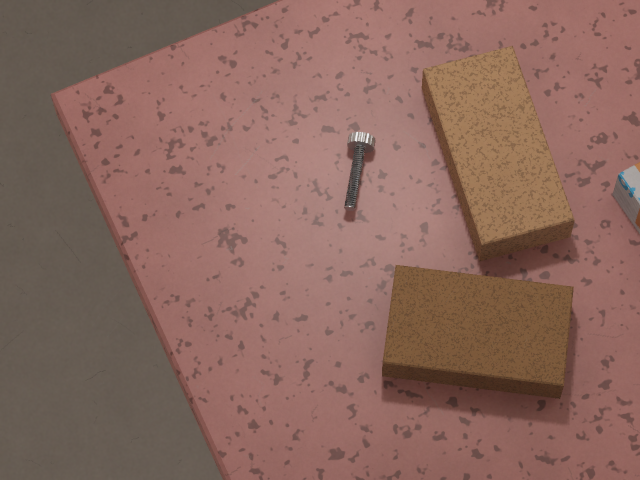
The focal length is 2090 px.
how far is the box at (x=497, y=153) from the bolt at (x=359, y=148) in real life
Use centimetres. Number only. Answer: 7.2
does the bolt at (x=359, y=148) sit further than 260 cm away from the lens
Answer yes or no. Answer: no
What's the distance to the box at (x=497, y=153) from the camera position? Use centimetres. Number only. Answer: 106.6
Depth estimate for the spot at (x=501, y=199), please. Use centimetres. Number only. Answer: 105.7
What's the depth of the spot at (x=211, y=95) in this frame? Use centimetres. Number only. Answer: 110.8
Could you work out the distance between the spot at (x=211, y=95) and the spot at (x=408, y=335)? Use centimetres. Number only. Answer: 17.7
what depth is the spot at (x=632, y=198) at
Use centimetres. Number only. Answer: 105.6
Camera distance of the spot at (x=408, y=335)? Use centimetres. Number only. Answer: 103.2
